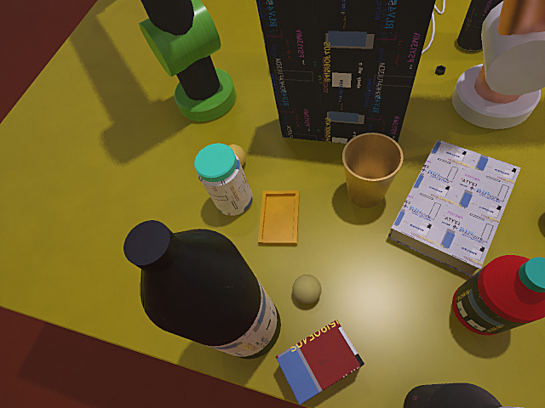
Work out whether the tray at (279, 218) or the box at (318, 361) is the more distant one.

tray

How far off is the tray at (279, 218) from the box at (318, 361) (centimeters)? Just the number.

22.9

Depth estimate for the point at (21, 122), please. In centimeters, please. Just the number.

76.3

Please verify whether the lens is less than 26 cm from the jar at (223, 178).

No.

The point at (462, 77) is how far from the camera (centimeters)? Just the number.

59.2

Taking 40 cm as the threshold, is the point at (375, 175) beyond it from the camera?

Yes.

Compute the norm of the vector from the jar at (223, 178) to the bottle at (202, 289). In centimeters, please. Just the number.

25.2

